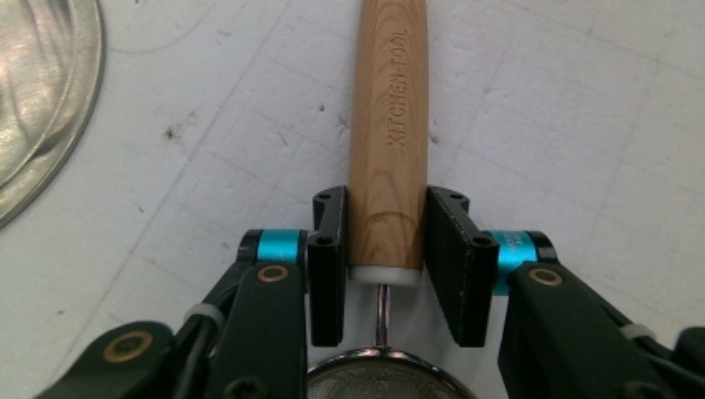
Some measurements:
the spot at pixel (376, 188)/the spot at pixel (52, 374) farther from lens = spot at pixel (52, 374)
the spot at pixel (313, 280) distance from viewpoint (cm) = 7.1
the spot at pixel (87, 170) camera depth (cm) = 12.1
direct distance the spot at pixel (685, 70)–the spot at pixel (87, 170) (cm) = 20.6
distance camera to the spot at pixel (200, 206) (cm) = 11.7
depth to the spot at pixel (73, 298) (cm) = 11.2
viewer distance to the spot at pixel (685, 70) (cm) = 12.1
